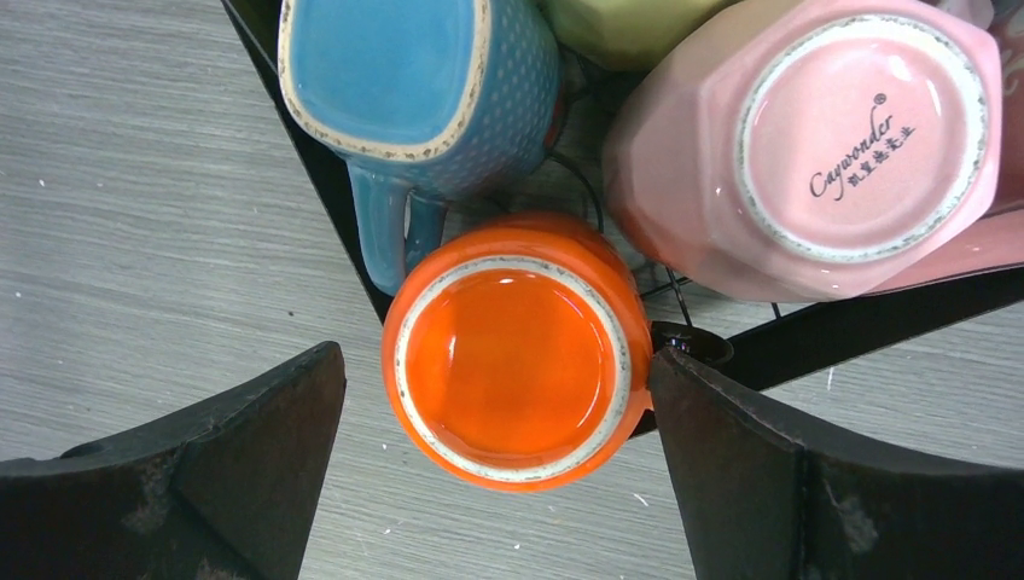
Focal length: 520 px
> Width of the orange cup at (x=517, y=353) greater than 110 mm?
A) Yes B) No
B
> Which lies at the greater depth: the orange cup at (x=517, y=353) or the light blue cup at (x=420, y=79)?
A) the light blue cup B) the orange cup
B
